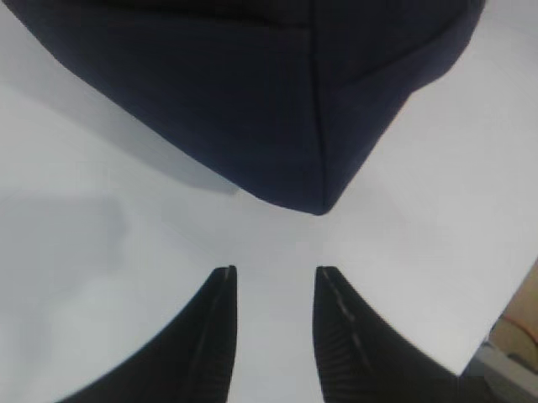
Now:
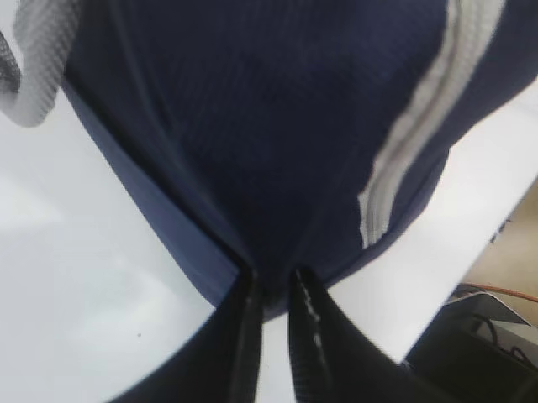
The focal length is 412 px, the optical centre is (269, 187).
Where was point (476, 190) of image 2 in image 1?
[467, 281]
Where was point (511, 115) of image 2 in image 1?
[505, 198]
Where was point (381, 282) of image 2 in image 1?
hidden
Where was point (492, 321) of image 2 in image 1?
hidden
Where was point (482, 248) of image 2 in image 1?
[471, 347]
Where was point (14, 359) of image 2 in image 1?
out of view
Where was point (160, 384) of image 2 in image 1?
on the gripper
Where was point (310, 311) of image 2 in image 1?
on the gripper
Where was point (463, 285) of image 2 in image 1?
hidden
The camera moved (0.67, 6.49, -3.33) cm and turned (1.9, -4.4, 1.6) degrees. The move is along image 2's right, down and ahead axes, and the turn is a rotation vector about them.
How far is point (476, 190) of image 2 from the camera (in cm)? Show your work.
Match in image 1: (467, 281)
Lens distortion: small
Without the rotation = (467, 281) rotated by (-1.9, 4.4, -1.6) degrees = (512, 293)
Shift in y = 293 − 190 = 103 px
Pixels from centre = 293 − 187 = 106 px
Depth = (focal length × move down − pixels from centre × move ahead) ÷ shift = (412 × 6.49 − 106 × (-3.33)) ÷ 103 = (2673.88 − (-352.98)) ÷ 103 = 3026.86 ÷ 103 = 29.4 cm
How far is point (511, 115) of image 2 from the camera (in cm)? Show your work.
Match in image 1: (505, 198)
Lens distortion: small
Without the rotation = (505, 198) rotated by (-1.9, 4.4, -1.6) degrees = (550, 205)
Shift in y = 205 − 115 = 90 px
Pixels from centre = 205 − 187 = 18 px
Depth = (focal length × move down − pixels from centre × move ahead) ÷ shift = (412 × 6.49 − 18 × (-3.33)) ÷ 90 = (2673.88 − (-59.94)) ÷ 90 = 2733.82 ÷ 90 = 30.4 cm
